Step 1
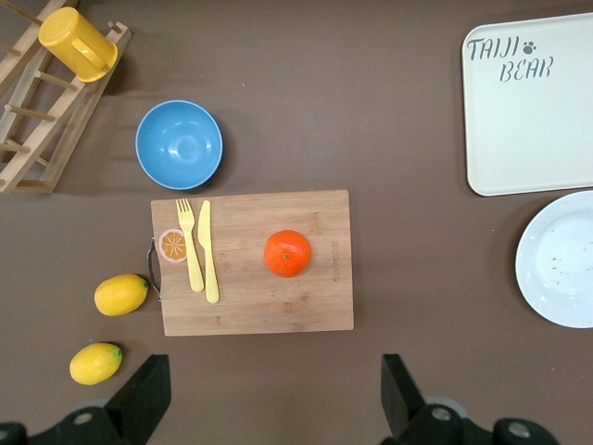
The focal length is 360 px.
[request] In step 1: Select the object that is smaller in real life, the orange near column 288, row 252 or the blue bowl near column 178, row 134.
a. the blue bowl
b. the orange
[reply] b.
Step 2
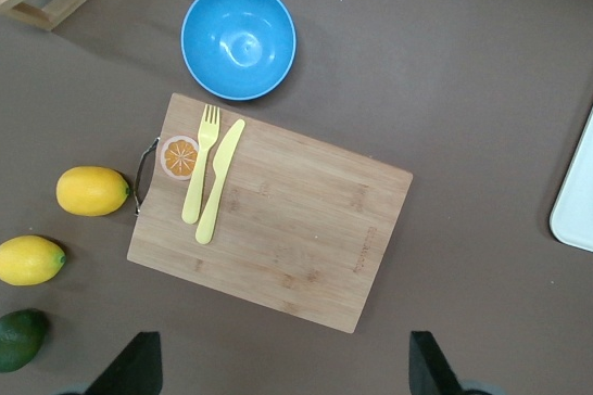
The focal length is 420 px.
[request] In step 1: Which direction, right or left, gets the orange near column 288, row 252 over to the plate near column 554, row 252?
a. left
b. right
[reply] b.
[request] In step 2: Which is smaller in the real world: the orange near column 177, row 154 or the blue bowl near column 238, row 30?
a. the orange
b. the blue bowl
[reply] a.
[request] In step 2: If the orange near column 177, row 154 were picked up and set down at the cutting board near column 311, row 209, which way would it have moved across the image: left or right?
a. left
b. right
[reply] b.
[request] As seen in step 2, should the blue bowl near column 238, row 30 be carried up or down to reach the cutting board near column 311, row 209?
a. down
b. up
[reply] a.
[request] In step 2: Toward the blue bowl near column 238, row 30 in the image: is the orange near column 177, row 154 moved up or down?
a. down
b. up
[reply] b.
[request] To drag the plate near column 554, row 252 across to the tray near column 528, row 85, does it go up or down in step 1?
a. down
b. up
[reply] b.
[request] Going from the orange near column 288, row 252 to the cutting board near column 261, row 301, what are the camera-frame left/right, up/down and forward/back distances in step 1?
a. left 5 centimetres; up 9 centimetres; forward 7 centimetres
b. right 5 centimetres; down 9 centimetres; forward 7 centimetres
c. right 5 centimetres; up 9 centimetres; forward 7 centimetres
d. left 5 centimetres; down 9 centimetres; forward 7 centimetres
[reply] d.
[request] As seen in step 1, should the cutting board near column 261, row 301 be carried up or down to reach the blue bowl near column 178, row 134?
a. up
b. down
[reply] a.
